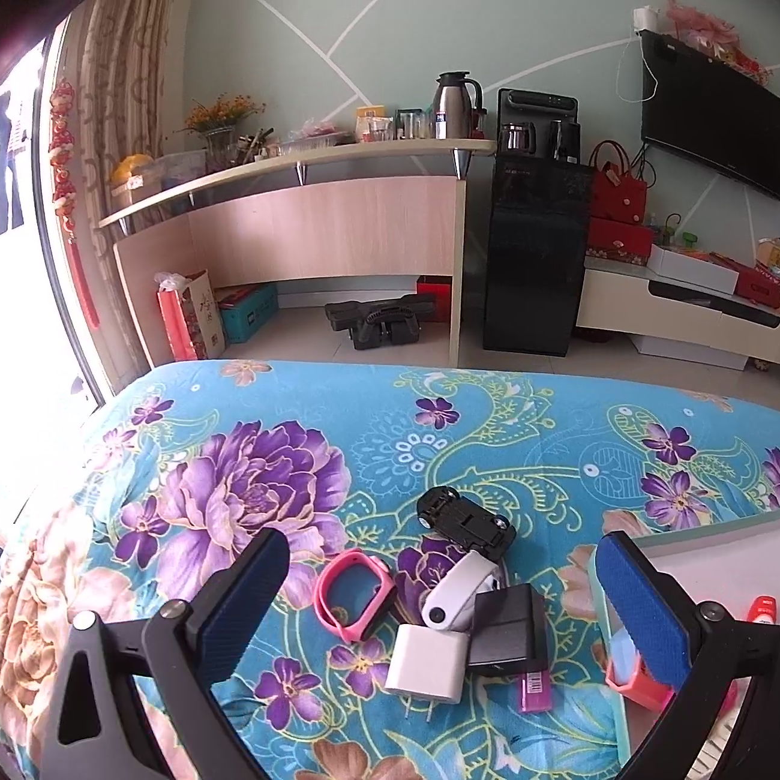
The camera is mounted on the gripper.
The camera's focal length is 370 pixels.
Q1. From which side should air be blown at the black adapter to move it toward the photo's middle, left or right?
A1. right

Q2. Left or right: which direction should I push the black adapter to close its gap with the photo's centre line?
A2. left

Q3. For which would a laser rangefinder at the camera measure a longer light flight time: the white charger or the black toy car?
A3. the black toy car

